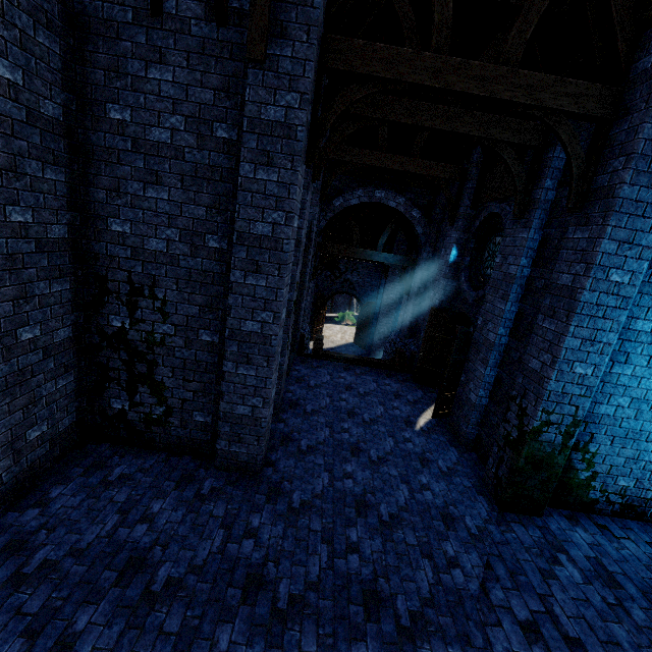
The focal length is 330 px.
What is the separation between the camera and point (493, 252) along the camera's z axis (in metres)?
8.95

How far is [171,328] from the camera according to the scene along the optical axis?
215 inches

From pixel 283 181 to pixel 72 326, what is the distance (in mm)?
4093

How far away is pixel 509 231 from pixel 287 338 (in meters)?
5.41

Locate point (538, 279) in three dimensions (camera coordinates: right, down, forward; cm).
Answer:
(416, -91, 638)

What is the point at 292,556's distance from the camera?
4496 millimetres

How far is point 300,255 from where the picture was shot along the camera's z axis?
6.79 metres

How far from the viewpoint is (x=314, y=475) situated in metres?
6.08

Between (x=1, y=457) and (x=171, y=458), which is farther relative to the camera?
(x=171, y=458)

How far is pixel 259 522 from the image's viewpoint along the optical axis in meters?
4.93

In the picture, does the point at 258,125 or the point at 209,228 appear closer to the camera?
the point at 258,125

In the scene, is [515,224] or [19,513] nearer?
[19,513]

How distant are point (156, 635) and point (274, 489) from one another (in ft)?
7.83

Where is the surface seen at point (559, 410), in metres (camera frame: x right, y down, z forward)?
(3.87, 1.39, 5.40)

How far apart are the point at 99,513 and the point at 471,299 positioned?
9.17 m

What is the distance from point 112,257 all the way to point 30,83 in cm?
222

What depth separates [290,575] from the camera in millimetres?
4254

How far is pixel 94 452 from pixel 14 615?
8.54 ft

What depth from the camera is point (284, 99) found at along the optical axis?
4289mm

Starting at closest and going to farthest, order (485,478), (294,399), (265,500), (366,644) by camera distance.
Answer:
(366,644), (265,500), (485,478), (294,399)

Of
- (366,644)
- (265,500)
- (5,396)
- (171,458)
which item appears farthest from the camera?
(171,458)

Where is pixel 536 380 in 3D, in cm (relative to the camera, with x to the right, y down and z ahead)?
(359, 93, 556)

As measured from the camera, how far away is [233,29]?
434 centimetres
